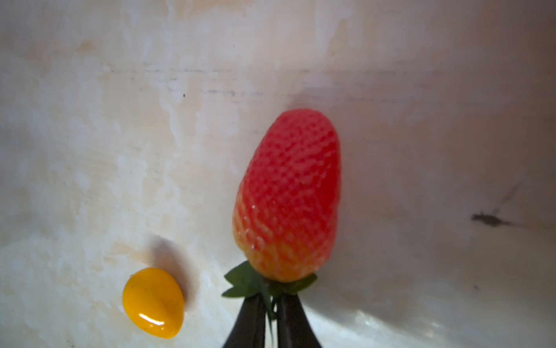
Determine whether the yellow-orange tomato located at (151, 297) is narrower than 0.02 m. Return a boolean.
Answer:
False
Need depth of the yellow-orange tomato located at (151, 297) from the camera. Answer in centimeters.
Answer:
That's 10.3 cm.
